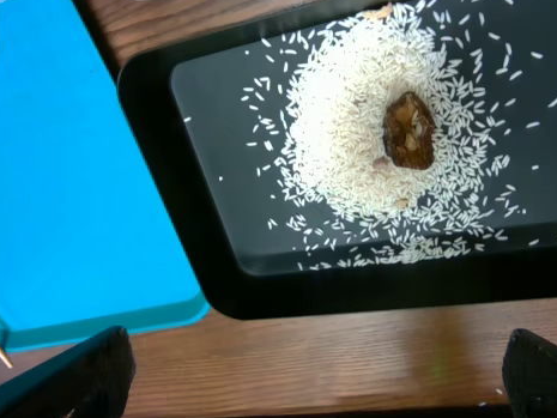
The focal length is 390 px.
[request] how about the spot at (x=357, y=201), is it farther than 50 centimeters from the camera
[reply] No.
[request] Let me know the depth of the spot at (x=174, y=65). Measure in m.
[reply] 0.250 meters.
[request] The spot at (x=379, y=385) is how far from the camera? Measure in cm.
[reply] 33.6 centimeters.
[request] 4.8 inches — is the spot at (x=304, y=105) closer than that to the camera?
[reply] No.
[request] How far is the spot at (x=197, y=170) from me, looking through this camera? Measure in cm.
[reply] 28.1 centimeters from the camera.
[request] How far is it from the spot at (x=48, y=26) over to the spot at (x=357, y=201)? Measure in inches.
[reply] Close to 9.2 inches.
